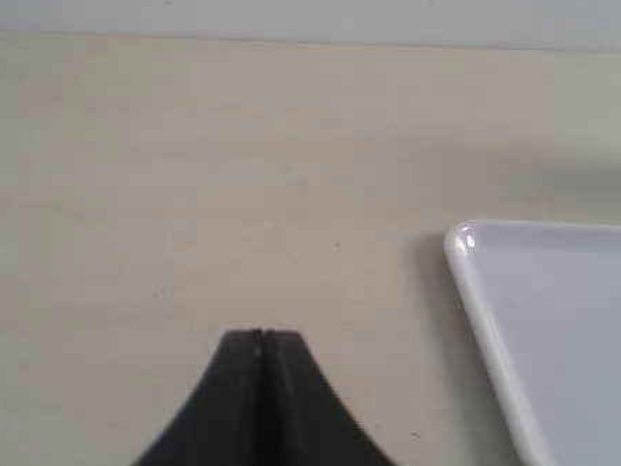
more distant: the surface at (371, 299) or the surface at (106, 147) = the surface at (106, 147)
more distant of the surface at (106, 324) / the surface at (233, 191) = the surface at (233, 191)
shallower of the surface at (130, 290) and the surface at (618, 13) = the surface at (130, 290)
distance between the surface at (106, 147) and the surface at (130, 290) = 6.0 inches
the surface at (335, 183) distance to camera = 18.9 inches
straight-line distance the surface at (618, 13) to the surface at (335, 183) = 15.7 inches
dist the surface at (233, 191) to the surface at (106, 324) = 5.5 inches
